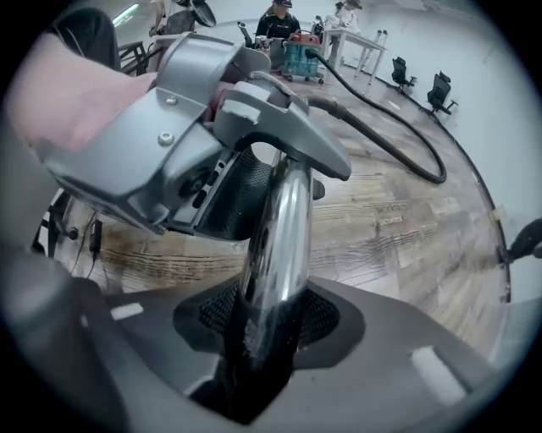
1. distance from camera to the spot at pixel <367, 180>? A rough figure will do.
Roughly 35 centimeters.
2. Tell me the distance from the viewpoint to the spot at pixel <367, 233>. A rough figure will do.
About 28 centimeters from the camera.
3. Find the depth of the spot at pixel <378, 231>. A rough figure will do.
Around 28 centimeters.
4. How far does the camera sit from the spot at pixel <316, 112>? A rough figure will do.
53 centimeters, roughly.
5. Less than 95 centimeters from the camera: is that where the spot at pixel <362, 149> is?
Yes.
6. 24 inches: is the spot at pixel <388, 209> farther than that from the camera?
No.
